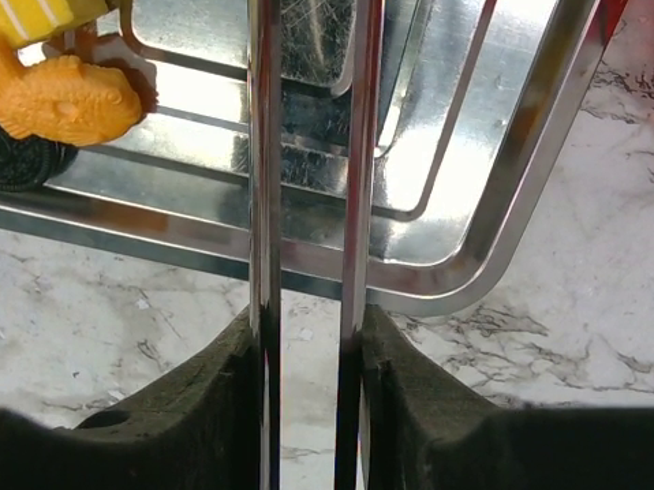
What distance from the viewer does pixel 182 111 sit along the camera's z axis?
218mm

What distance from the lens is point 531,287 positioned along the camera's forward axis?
249mm

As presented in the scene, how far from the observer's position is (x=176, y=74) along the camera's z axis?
0.211 meters

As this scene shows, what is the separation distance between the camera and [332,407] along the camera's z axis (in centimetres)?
29.5

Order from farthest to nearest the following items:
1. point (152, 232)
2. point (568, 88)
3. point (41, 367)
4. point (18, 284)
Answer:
point (41, 367), point (18, 284), point (152, 232), point (568, 88)

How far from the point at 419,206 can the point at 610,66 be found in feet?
0.297

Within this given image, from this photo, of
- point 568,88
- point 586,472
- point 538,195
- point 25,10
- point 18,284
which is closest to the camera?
point 586,472

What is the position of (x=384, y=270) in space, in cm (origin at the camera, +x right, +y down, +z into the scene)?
(2.6, 1.2, 24.5)

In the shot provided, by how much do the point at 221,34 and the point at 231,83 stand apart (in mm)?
18

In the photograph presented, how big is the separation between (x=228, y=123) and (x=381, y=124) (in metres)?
0.062

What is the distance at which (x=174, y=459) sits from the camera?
55 millimetres

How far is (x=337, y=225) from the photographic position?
23.8cm

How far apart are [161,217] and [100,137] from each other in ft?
0.156

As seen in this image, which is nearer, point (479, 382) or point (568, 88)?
point (568, 88)

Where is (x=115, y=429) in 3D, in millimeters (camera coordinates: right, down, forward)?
(-26, 22, 65)

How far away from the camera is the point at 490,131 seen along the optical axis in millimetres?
214

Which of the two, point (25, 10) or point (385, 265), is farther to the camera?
point (385, 265)

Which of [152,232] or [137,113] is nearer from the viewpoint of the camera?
[137,113]

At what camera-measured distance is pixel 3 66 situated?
17.8 cm

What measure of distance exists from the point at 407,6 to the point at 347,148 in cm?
5.8

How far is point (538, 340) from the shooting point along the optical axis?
26.4 cm

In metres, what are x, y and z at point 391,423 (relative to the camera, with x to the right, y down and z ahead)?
(0.008, 0.023, 0.068)

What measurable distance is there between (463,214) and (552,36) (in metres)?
0.078
